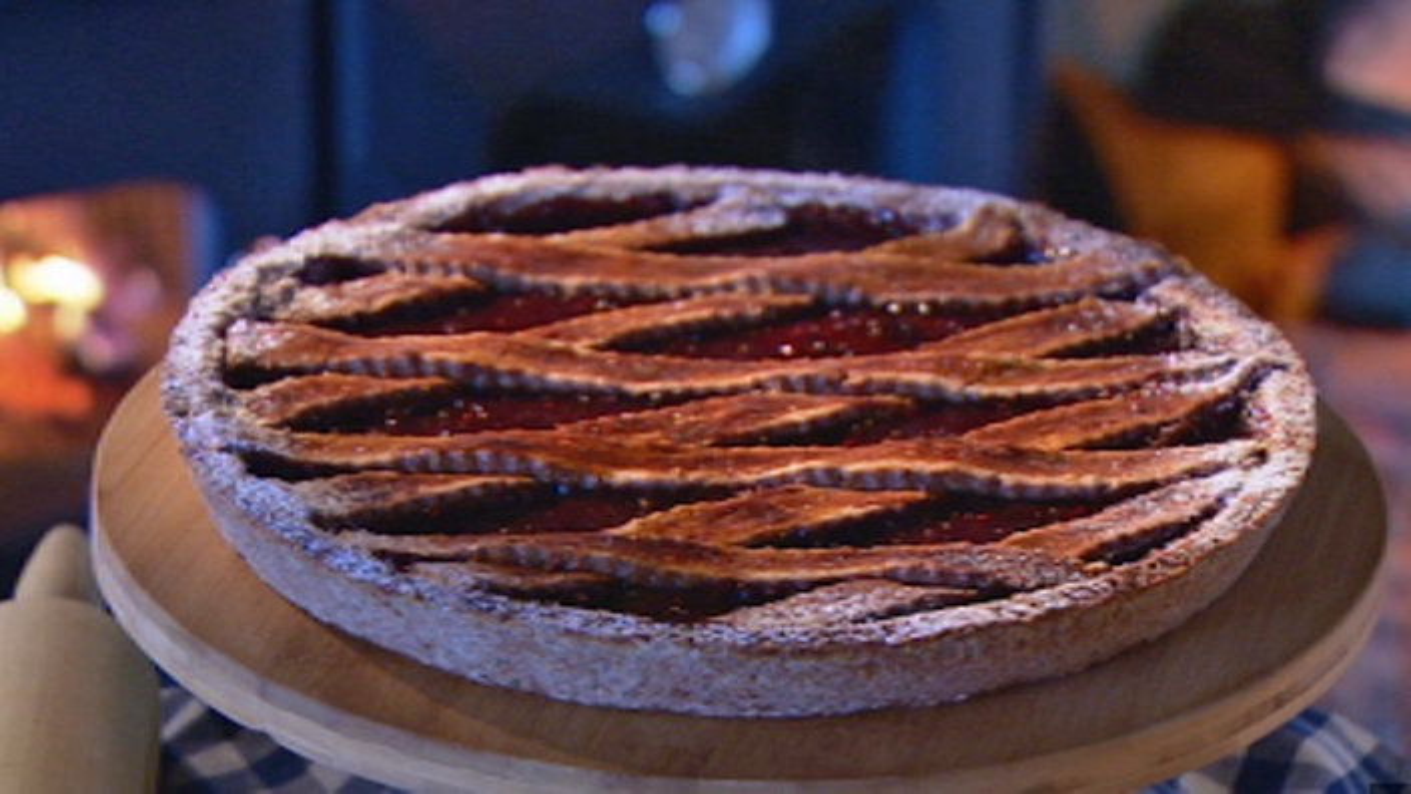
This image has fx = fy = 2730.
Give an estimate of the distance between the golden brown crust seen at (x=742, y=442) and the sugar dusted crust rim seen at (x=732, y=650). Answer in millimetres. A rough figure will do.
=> 107
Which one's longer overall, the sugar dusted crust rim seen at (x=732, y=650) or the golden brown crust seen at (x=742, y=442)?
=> golden brown crust
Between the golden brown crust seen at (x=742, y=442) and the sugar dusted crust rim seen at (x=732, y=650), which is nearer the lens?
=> sugar dusted crust rim
